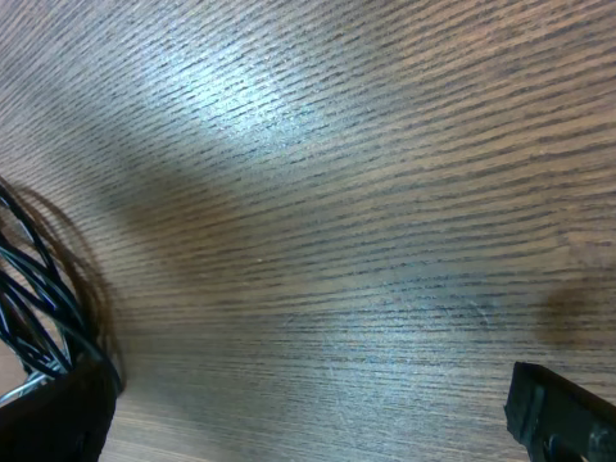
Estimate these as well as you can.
(1) So how far is the surface at (321, 216) from the surface at (21, 113)? Give it in meters. No need to be exact. Digits only.
Solution: 0.14
(2) How far from the camera would you say the surface at (614, 295) is? Give it in meters. No need to be exact. Digits only.
Solution: 0.09
(3) How far from the camera would you say the surface at (21, 113) is? Give it in meters. No need to be exact. Digits only.
Solution: 0.17
(4) Looking at this photo, what's the depth of the surface at (195, 137)? Give it in meters. No need to be exact. Digits only.
Solution: 0.13
